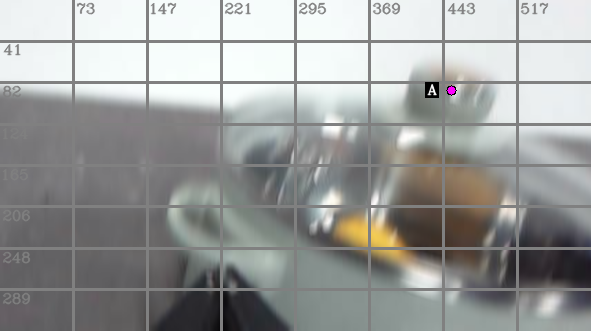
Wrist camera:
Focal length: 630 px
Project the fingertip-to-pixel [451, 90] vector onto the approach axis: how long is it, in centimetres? Approx. 20.6 centimeters
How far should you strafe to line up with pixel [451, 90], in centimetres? Right 12.1 centimeters
